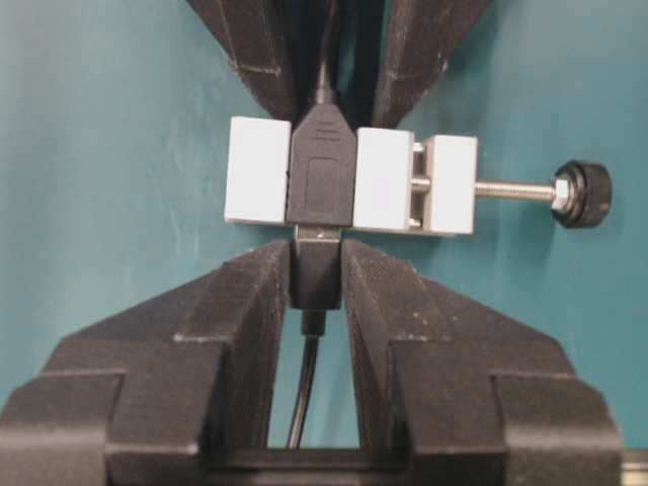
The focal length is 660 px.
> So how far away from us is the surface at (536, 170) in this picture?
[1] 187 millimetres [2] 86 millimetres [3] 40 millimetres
1
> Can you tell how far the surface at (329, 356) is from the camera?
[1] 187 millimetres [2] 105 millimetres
1
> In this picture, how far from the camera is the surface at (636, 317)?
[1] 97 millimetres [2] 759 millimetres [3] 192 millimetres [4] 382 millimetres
3
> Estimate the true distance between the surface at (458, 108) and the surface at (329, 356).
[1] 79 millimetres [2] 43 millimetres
1
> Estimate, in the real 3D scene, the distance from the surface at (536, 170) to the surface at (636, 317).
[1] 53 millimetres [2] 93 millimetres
1
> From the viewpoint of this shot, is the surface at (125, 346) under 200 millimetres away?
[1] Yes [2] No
1
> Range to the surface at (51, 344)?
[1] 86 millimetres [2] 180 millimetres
2
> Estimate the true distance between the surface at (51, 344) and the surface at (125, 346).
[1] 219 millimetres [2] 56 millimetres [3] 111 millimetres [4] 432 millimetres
3
